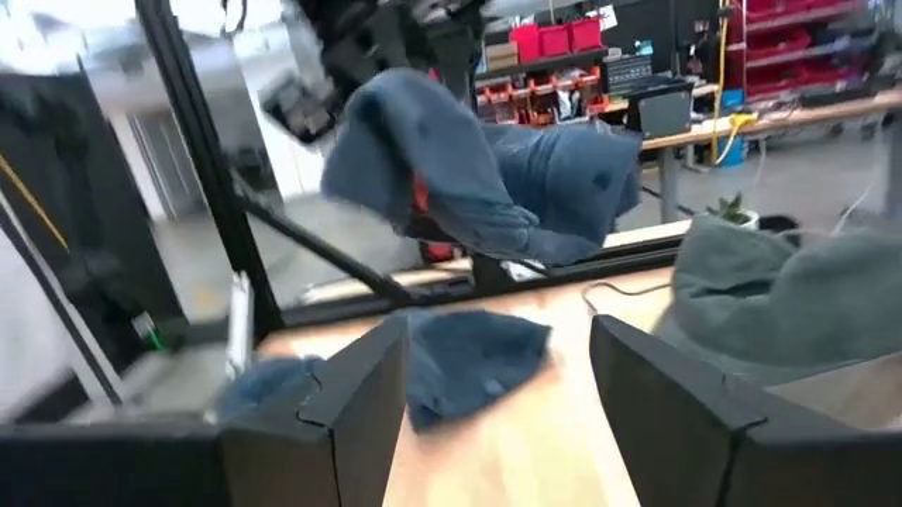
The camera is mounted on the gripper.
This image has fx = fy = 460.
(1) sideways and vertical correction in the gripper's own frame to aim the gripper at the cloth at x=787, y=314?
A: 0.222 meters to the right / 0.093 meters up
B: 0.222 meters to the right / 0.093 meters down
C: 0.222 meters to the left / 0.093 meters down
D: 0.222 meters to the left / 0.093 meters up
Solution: B
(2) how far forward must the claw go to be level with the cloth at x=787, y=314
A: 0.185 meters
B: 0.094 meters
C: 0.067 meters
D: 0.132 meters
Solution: A
